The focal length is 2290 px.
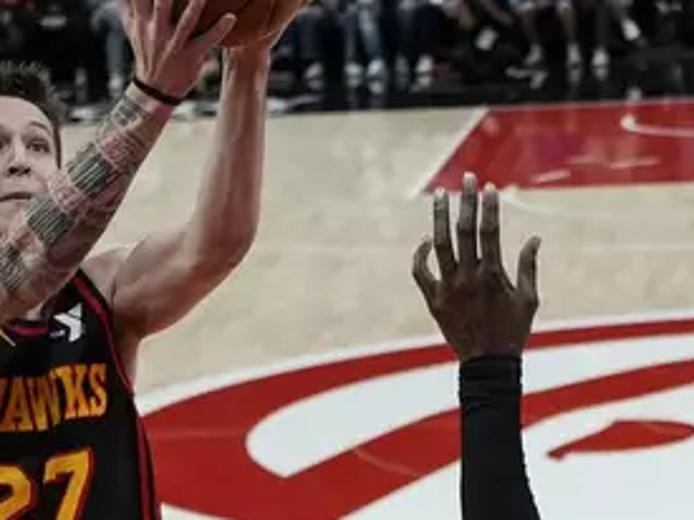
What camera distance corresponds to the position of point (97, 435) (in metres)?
3.64

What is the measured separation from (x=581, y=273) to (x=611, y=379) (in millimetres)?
2061

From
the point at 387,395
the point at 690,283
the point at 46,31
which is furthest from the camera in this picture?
the point at 46,31

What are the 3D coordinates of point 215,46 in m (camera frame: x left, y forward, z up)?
(0.19, 3.36, 0.31)

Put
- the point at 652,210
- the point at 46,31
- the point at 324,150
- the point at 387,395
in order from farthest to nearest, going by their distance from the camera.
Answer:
the point at 46,31, the point at 324,150, the point at 652,210, the point at 387,395

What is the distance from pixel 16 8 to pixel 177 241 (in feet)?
52.7

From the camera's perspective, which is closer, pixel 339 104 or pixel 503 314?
pixel 503 314

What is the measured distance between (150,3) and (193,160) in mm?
12464

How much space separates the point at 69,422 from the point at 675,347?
20.9 feet

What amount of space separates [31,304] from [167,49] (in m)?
0.42

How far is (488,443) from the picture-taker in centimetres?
256

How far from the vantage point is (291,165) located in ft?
49.8

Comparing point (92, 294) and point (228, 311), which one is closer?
point (92, 294)

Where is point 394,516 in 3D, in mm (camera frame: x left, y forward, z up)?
(-161, 7709, -862)

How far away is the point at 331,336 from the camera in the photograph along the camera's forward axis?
10305mm

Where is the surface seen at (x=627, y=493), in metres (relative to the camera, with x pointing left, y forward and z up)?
(-0.96, 7.83, -0.80)

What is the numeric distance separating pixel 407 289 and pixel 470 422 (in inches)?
340

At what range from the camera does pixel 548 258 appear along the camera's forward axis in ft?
38.6

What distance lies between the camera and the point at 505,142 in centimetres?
1573

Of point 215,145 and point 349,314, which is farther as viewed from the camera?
point 349,314

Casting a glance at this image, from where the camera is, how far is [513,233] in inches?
481

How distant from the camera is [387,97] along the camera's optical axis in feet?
60.5

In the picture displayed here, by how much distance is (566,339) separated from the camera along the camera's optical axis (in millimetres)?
9984
